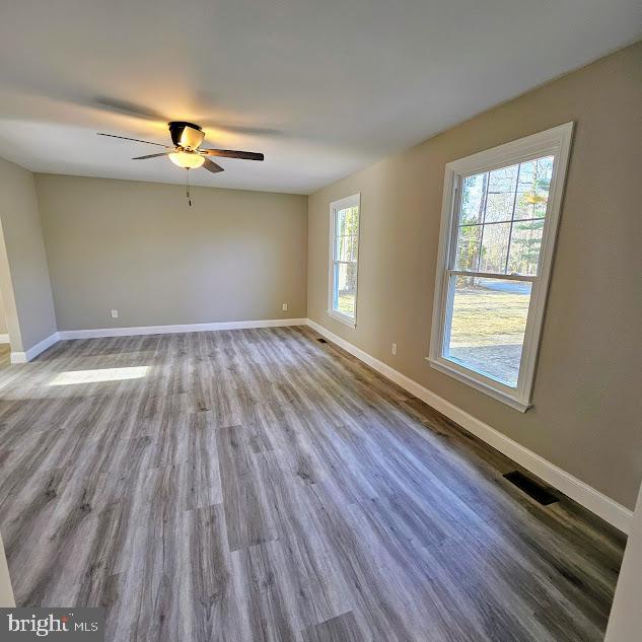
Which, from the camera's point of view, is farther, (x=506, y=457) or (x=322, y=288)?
(x=322, y=288)

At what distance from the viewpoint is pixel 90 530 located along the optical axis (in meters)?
1.65

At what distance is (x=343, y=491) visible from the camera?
1.97 m

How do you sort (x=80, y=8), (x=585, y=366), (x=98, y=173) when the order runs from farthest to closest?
1. (x=98, y=173)
2. (x=585, y=366)
3. (x=80, y=8)

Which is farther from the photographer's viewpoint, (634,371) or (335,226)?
(335,226)

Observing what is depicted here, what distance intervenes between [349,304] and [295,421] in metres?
2.39

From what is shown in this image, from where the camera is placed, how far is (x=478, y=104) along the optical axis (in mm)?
2271

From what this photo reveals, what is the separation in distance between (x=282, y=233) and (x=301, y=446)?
4.30 metres

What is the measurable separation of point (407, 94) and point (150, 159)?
2.98m

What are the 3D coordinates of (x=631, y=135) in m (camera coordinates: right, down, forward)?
(1.53, -0.92, 1.62)

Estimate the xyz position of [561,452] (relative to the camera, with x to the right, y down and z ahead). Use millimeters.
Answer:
(1466, 804, 1993)

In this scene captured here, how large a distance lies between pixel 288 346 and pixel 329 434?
2.47 meters

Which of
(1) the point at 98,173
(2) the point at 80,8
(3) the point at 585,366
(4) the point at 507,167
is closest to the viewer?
(2) the point at 80,8

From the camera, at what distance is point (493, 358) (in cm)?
253

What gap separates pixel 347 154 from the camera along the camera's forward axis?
347 cm

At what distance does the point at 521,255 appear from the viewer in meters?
2.20

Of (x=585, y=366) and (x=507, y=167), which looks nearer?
(x=585, y=366)

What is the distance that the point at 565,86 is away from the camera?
187cm

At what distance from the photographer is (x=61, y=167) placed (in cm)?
424

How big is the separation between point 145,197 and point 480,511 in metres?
5.71

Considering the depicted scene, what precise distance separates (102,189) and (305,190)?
306 centimetres

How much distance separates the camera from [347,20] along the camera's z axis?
4.84ft

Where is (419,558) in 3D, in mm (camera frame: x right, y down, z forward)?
(464, 1119, 1541)
